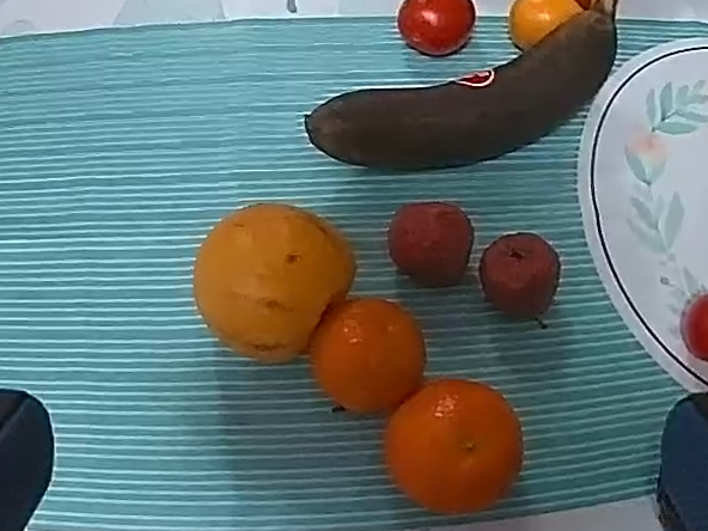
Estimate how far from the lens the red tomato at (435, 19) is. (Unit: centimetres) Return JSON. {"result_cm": 31.6}
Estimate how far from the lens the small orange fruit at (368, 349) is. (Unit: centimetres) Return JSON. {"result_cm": 23.4}
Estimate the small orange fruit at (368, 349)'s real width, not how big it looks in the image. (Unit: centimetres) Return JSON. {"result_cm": 3.8}
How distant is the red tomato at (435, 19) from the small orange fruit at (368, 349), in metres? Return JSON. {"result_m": 0.154}
